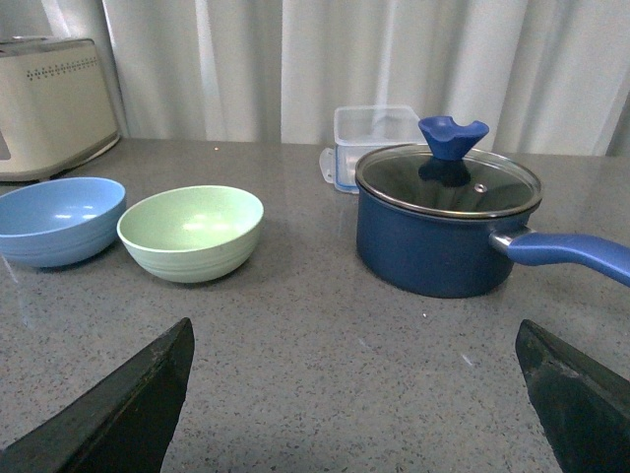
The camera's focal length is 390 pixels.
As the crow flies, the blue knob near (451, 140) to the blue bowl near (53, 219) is 430 millimetres.
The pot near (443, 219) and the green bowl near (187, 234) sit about 265 millimetres from each other.
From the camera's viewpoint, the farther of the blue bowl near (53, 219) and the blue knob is the blue bowl.
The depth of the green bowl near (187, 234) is 421 millimetres.
